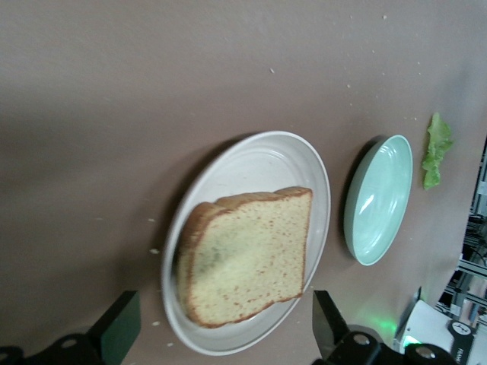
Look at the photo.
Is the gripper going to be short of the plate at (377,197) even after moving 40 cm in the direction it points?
No
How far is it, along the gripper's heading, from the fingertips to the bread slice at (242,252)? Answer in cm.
8.1 cm in the pointing direction.
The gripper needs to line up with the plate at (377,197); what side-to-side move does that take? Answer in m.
Around 0.221 m to the right.
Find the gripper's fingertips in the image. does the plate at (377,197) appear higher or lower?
In the image, the plate at (377,197) appears higher than the gripper's fingertips.
